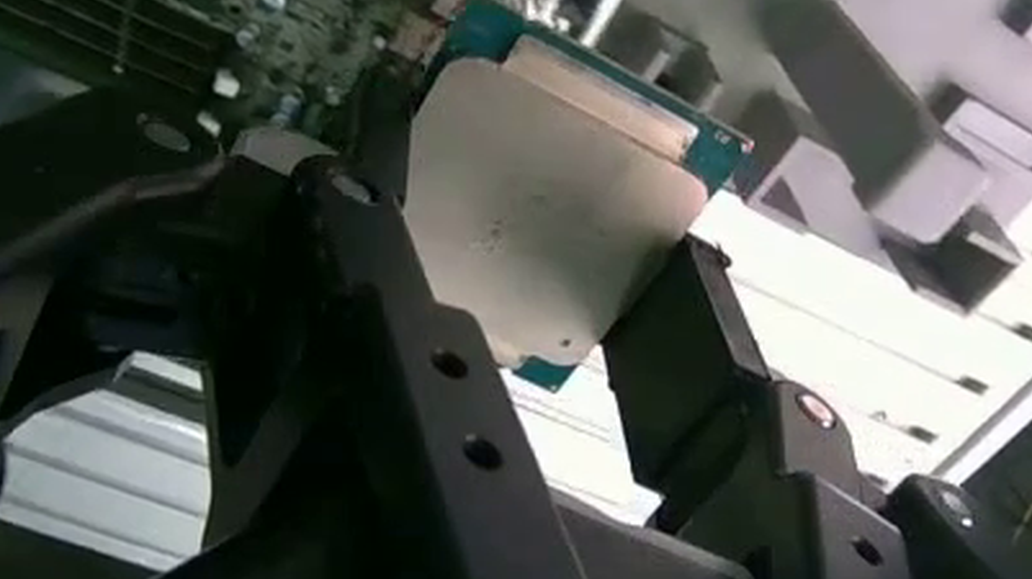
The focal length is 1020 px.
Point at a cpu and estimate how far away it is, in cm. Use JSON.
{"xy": [531, 191], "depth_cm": 14.1}
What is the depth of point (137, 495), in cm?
57.2
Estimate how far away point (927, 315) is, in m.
0.511
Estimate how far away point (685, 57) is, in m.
0.416
